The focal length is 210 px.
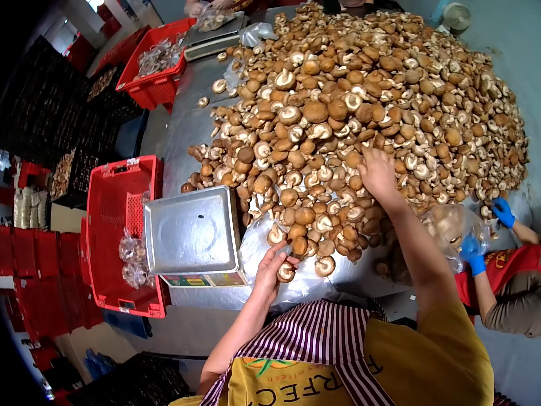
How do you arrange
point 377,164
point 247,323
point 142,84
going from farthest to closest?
point 142,84 > point 377,164 > point 247,323

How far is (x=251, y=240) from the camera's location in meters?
0.590

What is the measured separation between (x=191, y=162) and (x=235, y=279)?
0.468 m

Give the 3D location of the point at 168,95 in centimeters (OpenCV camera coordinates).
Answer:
(-61.4, -60.7, 98.5)

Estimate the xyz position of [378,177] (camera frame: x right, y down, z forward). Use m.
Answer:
(0.260, -0.061, 0.452)

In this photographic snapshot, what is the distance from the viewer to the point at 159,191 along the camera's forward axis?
75.2 centimetres

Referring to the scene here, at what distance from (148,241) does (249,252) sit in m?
0.366

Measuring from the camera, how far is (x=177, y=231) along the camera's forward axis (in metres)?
0.611

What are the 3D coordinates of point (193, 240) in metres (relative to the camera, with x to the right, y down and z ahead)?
(-0.237, 0.114, 0.597)

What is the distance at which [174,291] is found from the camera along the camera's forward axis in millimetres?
695

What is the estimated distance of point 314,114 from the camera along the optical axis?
48.2 cm

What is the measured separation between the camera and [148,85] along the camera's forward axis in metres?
0.884

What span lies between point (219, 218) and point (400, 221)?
47.4 cm

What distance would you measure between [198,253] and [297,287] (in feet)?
1.026

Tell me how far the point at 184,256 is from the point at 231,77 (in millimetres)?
698

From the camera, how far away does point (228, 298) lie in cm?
64.4

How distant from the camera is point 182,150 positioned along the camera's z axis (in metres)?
0.774

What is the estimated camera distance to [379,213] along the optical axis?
0.552m

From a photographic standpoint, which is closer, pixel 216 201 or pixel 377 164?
pixel 377 164

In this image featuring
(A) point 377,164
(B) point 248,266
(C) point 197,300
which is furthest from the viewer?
(C) point 197,300

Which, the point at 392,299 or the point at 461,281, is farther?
the point at 392,299

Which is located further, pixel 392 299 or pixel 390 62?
pixel 392 299

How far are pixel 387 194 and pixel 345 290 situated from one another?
375mm
